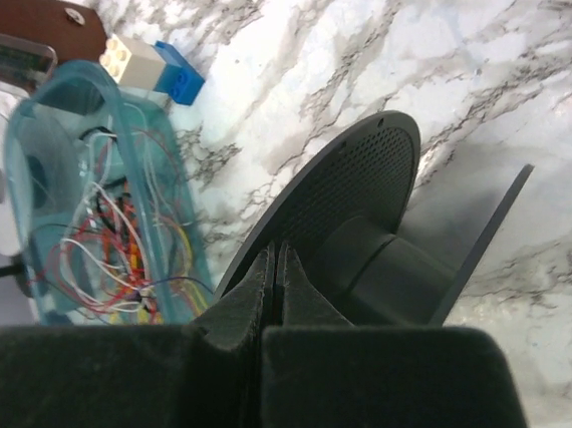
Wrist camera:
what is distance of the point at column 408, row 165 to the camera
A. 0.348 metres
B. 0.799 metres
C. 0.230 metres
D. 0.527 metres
C.

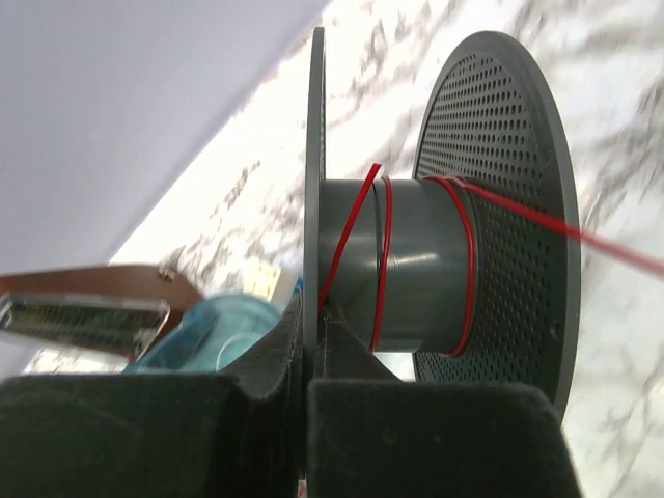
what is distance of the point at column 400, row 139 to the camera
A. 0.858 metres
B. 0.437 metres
B.

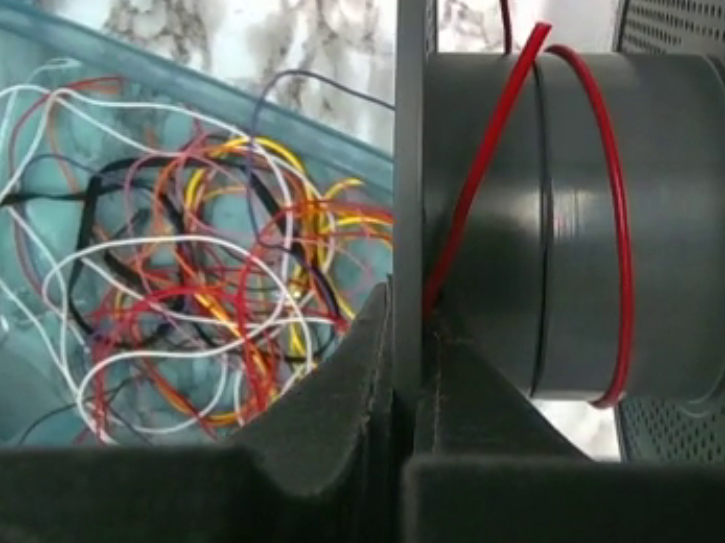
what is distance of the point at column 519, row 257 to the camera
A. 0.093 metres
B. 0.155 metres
B.

